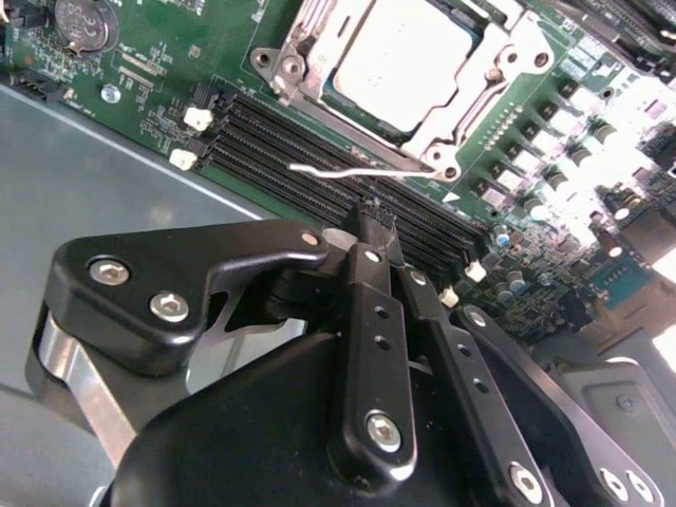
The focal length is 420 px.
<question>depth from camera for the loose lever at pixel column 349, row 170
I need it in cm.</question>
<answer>16.5 cm</answer>
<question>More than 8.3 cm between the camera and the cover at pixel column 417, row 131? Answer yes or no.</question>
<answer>yes</answer>
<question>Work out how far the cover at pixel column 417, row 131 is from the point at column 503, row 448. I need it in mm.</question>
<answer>133 mm</answer>
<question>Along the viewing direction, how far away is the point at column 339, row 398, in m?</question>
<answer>0.069 m</answer>
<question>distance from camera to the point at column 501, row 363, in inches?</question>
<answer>4.1 in</answer>
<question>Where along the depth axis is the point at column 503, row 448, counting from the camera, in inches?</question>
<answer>2.7 in</answer>
